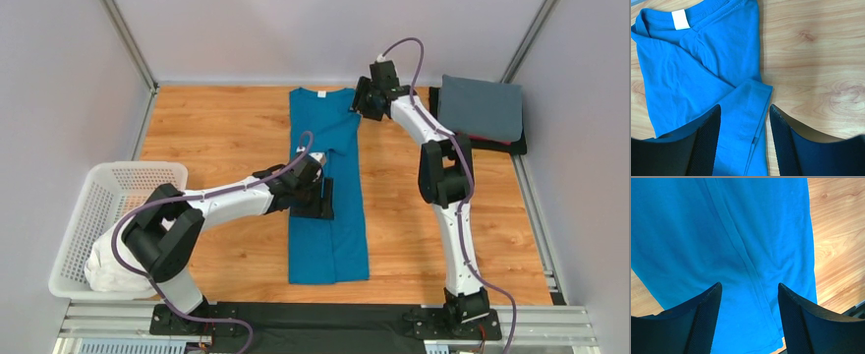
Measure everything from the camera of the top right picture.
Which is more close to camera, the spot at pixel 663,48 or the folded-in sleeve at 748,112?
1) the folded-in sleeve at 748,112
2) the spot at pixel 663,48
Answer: 1)
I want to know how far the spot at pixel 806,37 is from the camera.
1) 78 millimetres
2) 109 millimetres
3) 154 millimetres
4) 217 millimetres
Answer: 3)
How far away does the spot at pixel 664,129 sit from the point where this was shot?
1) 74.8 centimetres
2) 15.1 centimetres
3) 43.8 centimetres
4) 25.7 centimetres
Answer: 4)
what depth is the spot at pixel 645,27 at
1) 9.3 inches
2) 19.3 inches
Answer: 1)
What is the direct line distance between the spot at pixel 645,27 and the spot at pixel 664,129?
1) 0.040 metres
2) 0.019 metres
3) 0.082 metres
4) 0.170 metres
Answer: 4)
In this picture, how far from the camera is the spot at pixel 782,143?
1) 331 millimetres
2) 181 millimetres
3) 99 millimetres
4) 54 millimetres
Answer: 3)
